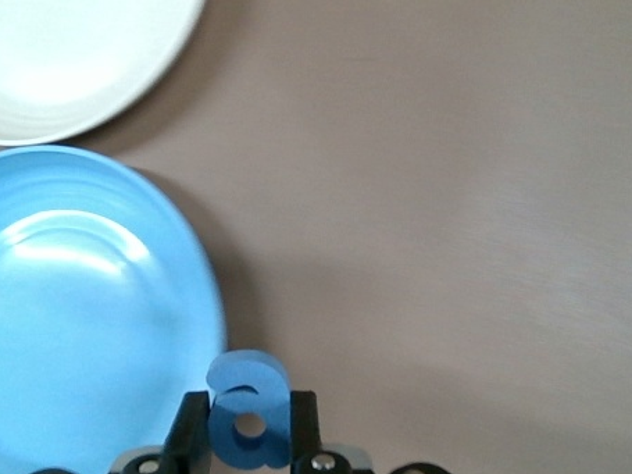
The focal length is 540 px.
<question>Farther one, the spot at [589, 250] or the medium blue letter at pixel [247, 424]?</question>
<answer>spot at [589, 250]</answer>
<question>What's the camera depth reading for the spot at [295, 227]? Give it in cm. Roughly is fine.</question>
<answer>26</answer>
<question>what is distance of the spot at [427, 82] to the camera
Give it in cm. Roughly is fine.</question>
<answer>26</answer>
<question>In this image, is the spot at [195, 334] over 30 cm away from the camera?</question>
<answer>no</answer>
